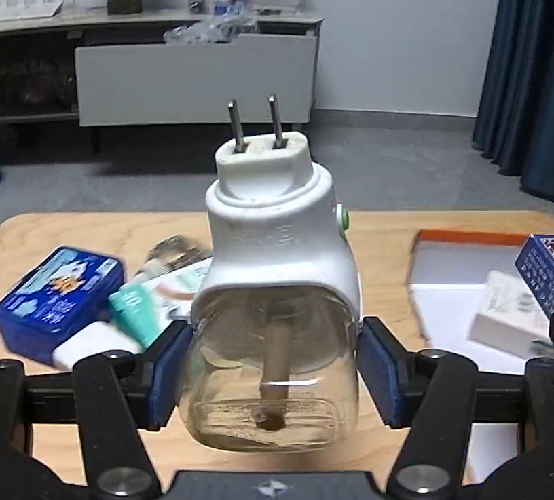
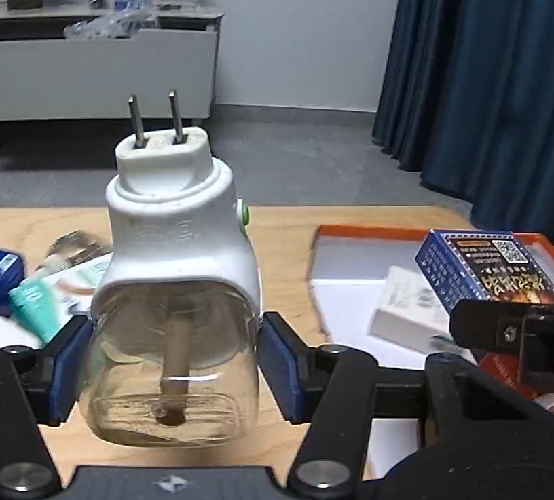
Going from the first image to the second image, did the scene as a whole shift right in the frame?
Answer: no
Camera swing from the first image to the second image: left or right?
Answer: right
